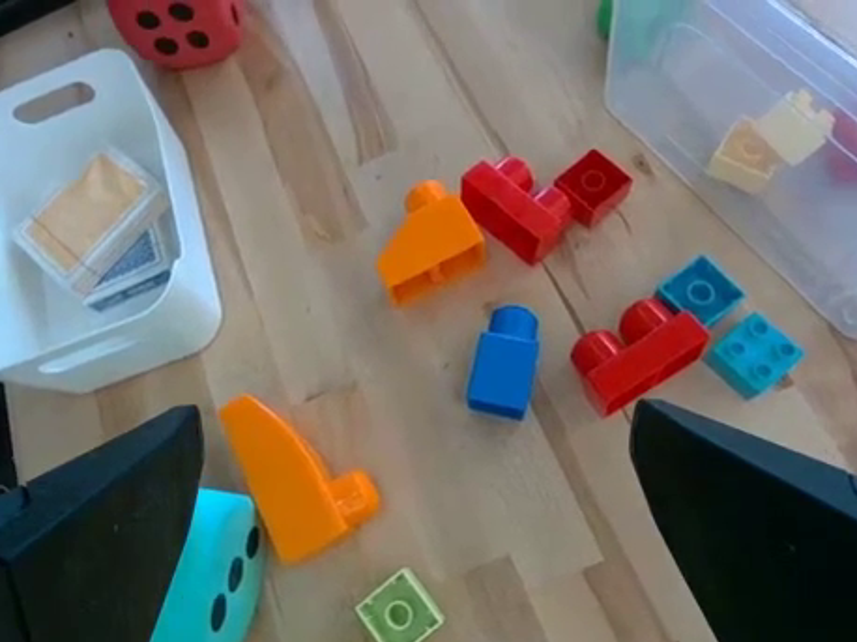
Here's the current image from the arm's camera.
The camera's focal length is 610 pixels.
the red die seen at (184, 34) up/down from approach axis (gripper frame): 10.4 cm up
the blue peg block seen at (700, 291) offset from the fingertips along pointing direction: 21.9 cm
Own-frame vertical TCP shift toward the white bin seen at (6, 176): Up
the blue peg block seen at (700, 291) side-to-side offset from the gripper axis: 16.5 cm right
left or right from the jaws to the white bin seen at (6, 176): Left
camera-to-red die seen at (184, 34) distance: 43.2 cm
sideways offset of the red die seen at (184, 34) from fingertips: 14.7 cm left
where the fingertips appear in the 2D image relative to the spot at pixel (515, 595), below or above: Above
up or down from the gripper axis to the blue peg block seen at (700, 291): Down
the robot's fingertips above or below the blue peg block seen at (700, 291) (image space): Below
